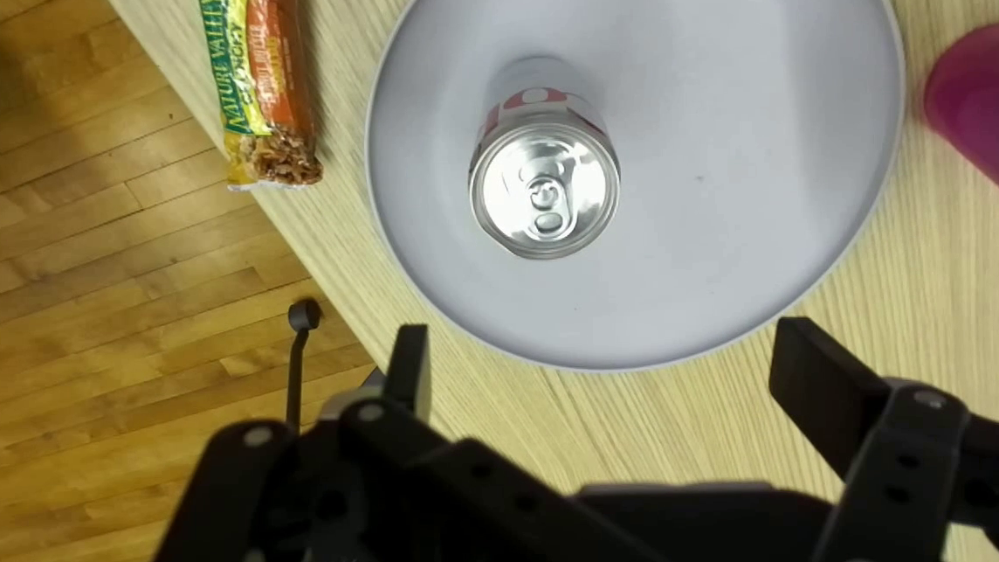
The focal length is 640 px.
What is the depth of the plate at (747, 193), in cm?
32.4
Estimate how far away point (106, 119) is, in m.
1.129
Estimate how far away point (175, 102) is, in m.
1.105
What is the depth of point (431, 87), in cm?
31.4
